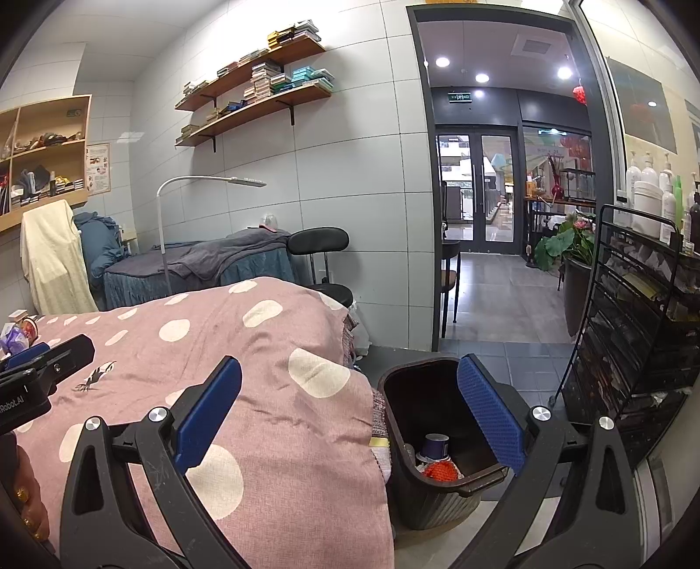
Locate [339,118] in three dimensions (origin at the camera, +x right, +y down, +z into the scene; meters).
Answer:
(-0.059, -0.856, 1.209)

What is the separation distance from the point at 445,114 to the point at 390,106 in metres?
3.206

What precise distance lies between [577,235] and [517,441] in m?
2.294

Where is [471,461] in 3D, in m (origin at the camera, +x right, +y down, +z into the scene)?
(0.275, 0.404, 0.472)

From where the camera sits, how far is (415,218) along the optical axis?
1256 millimetres

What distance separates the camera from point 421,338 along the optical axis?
1.460 metres

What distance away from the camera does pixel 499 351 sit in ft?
4.450

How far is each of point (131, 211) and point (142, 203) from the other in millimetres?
307

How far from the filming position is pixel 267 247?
122.2 cm

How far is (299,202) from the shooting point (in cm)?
145.3

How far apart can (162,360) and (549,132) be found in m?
4.943

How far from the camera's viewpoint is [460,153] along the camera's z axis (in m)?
3.644

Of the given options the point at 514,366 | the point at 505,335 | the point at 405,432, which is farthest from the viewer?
the point at 505,335

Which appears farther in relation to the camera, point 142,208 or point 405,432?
point 142,208

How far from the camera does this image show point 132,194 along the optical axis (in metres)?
2.160

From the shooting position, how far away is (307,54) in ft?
3.603

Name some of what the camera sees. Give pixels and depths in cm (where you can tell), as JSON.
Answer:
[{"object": "red mesh ball", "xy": [439, 472]}, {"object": "dark trash bin", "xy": [431, 499], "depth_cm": 29.5}, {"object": "black wire rack", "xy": [634, 342]}, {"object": "open doorway", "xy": [494, 210], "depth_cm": 374.8}, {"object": "purple-and-white cup", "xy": [434, 446], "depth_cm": 55.6}]

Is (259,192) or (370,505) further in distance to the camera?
(259,192)
